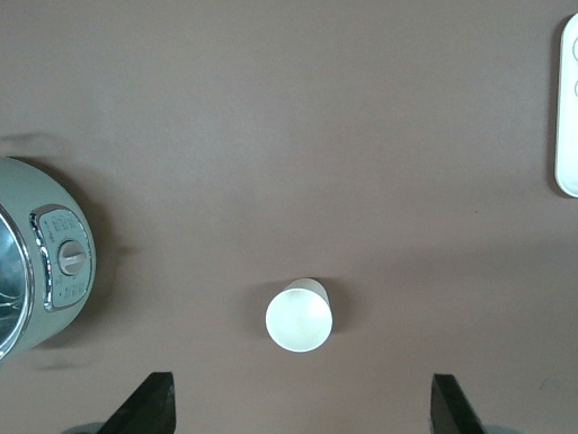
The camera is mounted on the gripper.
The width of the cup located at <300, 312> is 0.074 m.
